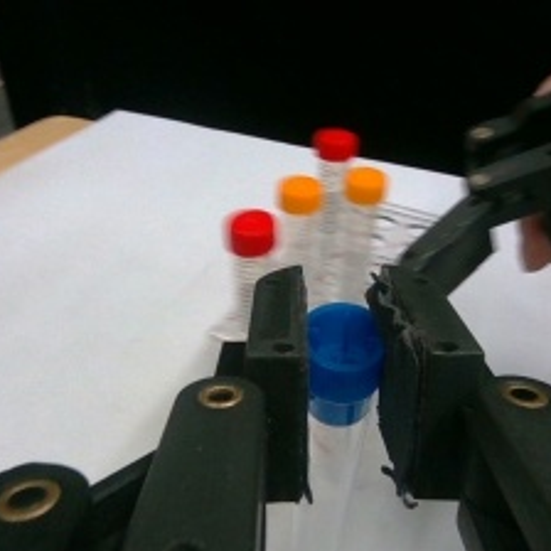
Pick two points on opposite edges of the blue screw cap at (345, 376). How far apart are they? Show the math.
True size ~ 2.2 cm
Opposite edges: (345, 303), (345, 424)
Size in pixels = 424 - 303 = 121 px
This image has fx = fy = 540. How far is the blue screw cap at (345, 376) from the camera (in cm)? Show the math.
Depth = focal length * true size / size in pixels = 540 * 2.2 / 121 = 9.8 cm
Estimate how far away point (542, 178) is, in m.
0.168
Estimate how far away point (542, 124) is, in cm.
18.0
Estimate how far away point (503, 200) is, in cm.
17.2
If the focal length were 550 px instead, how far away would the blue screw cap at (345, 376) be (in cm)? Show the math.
Depth = focal length * true size / size in pixels = 550 * 2.2 / 121 = 10.0 cm
